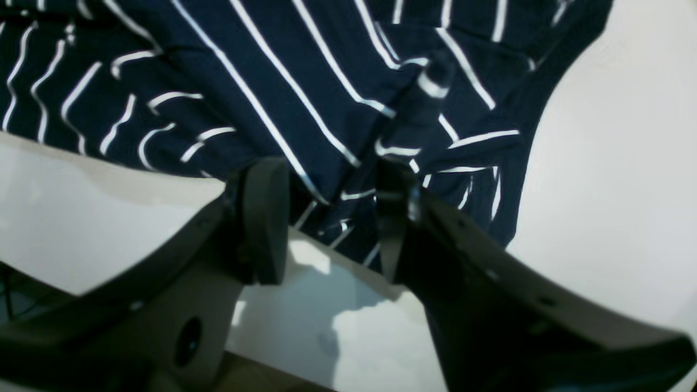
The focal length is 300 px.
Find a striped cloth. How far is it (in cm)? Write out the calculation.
Location: (180, 87)
Endpoints: (17, 135), (533, 135)
Size in pixels = 533 - 17 = 516 px
Real size ≈ 29.7 cm
Distance from the camera = focal length × real size / size in pixels = 300 × 29.7 / 516 = 17.3 cm
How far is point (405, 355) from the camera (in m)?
0.235
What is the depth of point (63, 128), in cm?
16.3
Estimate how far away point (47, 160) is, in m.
0.191
